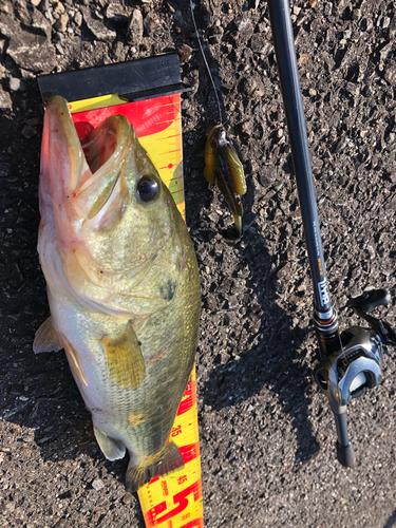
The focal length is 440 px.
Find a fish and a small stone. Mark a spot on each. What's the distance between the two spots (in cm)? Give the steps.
Fish: at (118, 286), depth ≈ 40.1 cm
Small stone: at (32, 52), depth ≈ 41.5 cm
Gap in the image plane ≈ 23.7 cm
Depth gap = 41.5 - 40.1 = 1.4 cm
Straight-line distance = sqrt(gap in the image plane^2 + depth gap^2) = sqrt(23.7^2 + 1.4^2) = 23.7 cm
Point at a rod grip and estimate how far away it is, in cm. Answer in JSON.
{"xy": [342, 437], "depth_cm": 65.9}
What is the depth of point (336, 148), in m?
0.597
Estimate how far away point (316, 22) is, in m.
0.532
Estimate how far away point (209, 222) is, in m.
0.557
